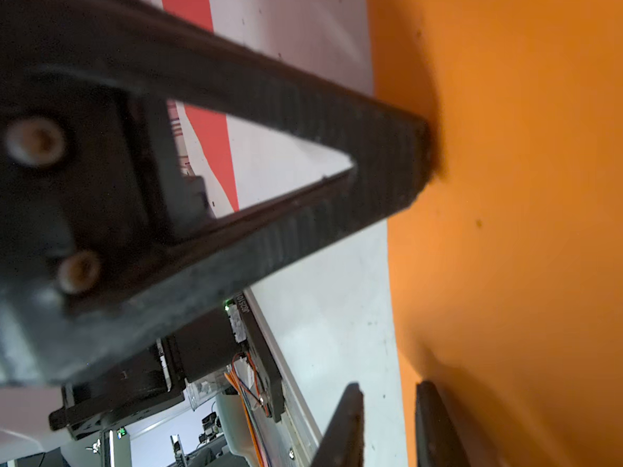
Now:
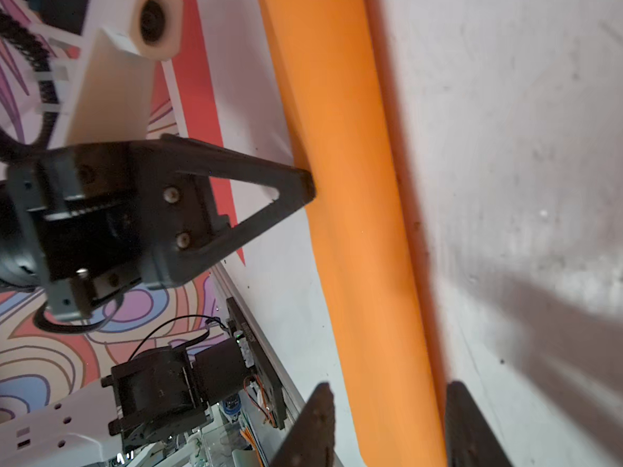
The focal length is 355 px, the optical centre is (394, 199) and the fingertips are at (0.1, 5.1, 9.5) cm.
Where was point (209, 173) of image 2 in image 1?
[166, 91]
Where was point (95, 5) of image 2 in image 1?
out of view
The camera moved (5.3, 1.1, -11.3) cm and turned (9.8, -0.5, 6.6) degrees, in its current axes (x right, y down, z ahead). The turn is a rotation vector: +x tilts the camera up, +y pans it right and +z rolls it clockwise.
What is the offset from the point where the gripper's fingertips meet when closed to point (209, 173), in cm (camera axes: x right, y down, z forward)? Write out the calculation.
Same point in image 1: (166, 91)
Lens distortion: small
Corrected for the turn = (166, 91) rotated by (-9.8, 0.5, -6.6) degrees = (170, 180)
Parallax in x = 170 - 209 = -39 px
Pixels from centre = 170 - 394 = -224 px
Depth = (focal length * move right - pixels from centre * move ahead) / parallax = (355 * 5.3 - (-224) * (-11.3)) / (-39) = (1881.5 - 2531.2) / (-39) = -649.7 / (-39) = 16.7 cm
Right of the camera = (x - centre x) * depth / focal length = (209 - 394) * 16.7 / 355 = -8.7 cm
Down from the camera = (y - centre y) * depth / focal length = (173 - 199) * 16.7 / 355 = -1.2 cm
From the fingertips = (right, down, depth) - fingertips = (-8.7, -1.2, 16.7) - (0.1, 5.1, 9.5) = (-8.8, -6.3, 7.2) cm
Between the fingers? no
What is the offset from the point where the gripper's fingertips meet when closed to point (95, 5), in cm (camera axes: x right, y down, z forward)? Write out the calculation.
Same point in image 1: out of view, so can't triangulate
Depth by eye ~ 15.9 cm
Right of the camera ~ -13.4 cm
Down from the camera ~ -8.2 cm
From the fingertips = (right, down, depth) - fingertips = (-13.4, -8.2, 15.9) - (0.1, 5.1, 9.5) = (-13.5, -13.3, 6.4) cm
Between the fingers? no
